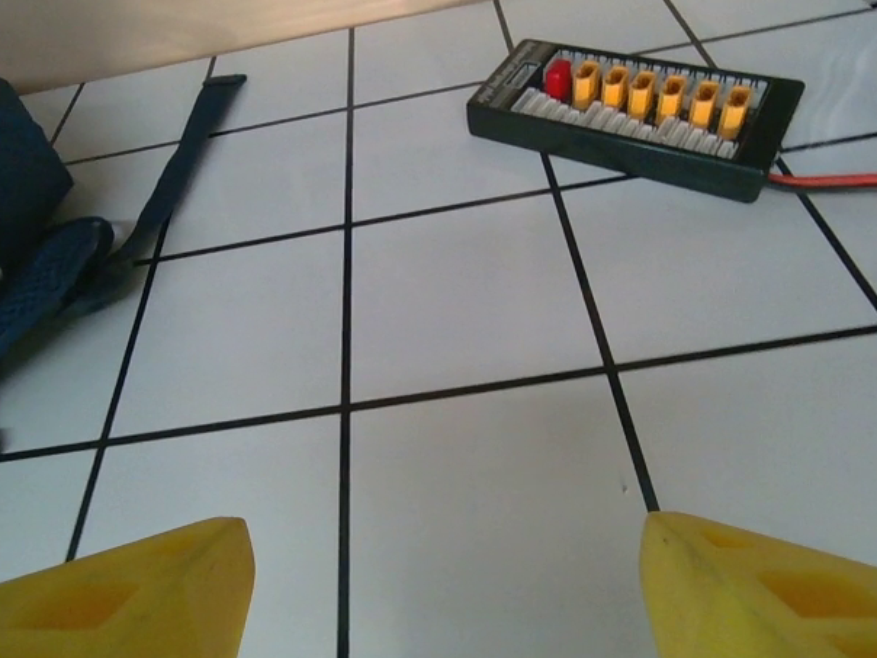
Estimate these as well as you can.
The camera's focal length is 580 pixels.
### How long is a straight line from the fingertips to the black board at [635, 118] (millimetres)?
241 millimetres

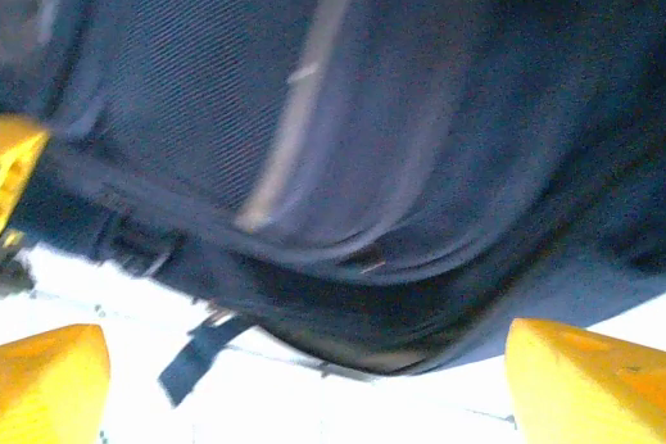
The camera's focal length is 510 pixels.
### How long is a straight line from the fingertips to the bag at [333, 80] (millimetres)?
112 millimetres

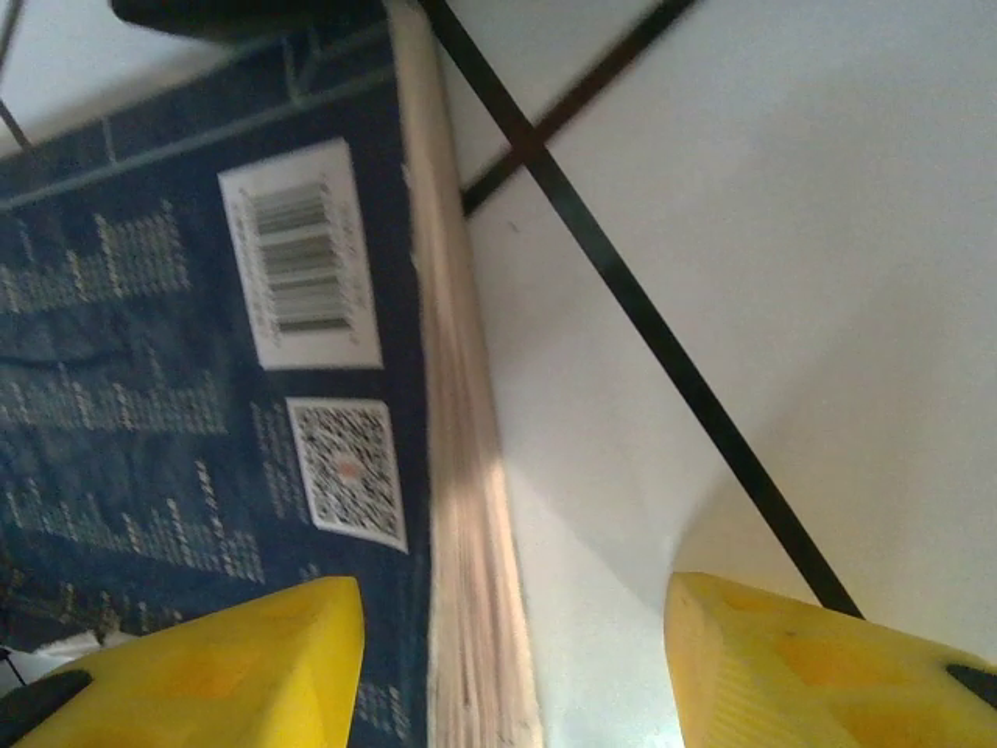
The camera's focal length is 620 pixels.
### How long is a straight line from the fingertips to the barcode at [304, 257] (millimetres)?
66 millimetres

